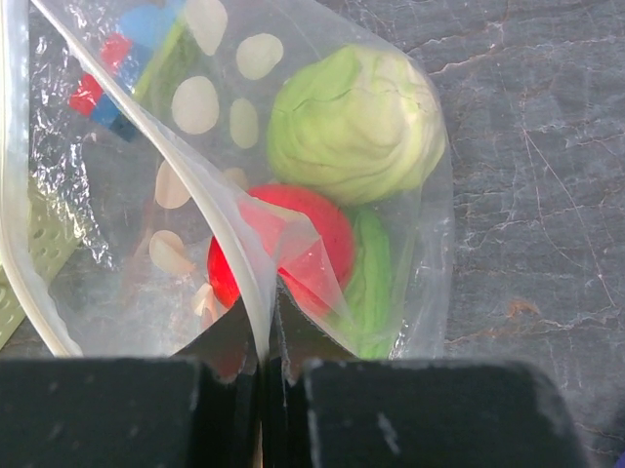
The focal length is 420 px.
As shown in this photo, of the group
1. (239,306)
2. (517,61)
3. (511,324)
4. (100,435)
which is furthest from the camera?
(517,61)

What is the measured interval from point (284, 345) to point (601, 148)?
301mm

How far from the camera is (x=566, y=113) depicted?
0.994ft

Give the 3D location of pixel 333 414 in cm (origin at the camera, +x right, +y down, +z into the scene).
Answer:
(0.1, 1.3, 3.1)

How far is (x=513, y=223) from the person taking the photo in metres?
0.30

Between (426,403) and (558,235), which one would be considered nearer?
(426,403)

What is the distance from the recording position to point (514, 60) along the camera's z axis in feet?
1.01

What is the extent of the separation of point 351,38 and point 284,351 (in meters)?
0.29

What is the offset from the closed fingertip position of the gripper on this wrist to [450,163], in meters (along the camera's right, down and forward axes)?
(0.111, -0.066, 0.153)

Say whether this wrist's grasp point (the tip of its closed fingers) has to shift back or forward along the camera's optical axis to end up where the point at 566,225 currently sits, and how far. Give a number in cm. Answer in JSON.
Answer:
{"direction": "forward", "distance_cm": 14.6}

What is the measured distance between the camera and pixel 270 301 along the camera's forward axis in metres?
0.11

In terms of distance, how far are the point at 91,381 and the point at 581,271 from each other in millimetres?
322

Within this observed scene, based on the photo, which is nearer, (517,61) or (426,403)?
(426,403)

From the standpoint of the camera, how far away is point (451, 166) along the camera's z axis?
0.988 feet

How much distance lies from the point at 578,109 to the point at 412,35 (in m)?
0.12

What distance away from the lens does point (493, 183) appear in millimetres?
299

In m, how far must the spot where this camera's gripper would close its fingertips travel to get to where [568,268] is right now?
0.23

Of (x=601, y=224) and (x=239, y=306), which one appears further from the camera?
(x=601, y=224)

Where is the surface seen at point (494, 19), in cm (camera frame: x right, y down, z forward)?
(12.8, -15.2, 31.3)

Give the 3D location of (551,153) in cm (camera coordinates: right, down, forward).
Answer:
(16.0, -5.4, 30.0)

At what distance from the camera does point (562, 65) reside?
1.006ft

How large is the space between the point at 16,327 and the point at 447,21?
38.7 cm

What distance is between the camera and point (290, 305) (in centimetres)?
11.1

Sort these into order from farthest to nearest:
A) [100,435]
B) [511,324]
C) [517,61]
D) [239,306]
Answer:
[517,61] > [511,324] > [239,306] > [100,435]

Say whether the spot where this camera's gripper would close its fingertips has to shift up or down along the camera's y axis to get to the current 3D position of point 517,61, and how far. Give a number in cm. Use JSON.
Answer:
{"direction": "up", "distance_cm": 13.8}

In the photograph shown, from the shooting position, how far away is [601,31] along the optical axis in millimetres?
308

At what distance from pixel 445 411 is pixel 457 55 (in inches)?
12.81
